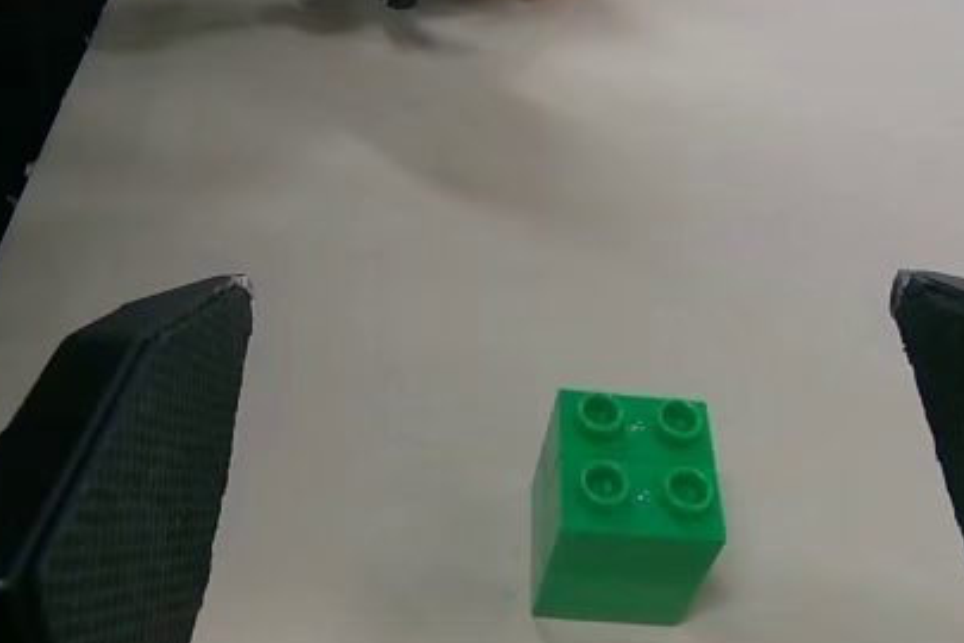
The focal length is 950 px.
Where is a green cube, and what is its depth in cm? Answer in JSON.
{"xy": [627, 517], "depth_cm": 16.9}
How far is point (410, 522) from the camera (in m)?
0.201
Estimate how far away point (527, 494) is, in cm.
21.0
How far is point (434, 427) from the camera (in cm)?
21.8
